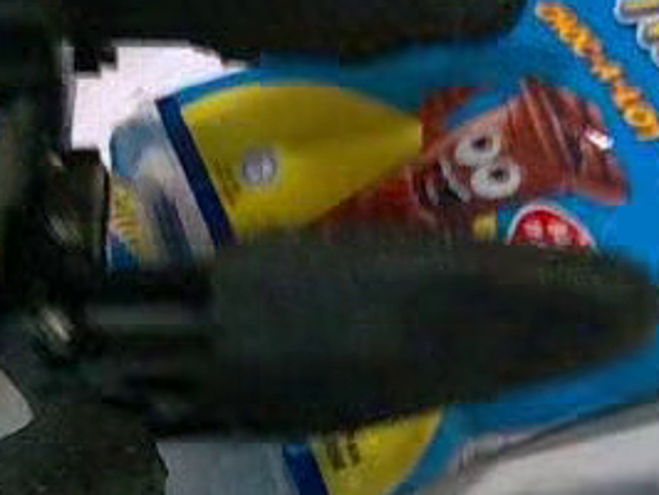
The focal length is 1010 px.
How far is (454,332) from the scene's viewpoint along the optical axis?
12.4 centimetres

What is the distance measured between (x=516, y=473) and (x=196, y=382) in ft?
0.22

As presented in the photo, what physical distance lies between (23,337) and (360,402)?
0.137 ft

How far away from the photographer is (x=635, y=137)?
0.19 m

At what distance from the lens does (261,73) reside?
204mm

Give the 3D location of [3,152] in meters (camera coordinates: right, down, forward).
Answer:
(-0.038, -0.011, 0.124)

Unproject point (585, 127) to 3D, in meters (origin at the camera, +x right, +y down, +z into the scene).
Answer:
(0.048, -0.022, 0.190)

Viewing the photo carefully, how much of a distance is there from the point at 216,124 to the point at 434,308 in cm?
9.2

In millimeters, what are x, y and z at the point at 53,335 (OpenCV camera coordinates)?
(-33, 11, 124)

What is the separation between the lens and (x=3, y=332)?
12.3cm

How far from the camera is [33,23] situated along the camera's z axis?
12.8 centimetres

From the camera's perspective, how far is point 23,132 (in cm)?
12.7

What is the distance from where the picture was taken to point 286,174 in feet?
0.64

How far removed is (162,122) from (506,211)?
0.07 meters

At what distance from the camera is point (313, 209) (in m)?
0.19

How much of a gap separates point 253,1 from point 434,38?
3.3cm

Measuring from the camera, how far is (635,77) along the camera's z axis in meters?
0.19
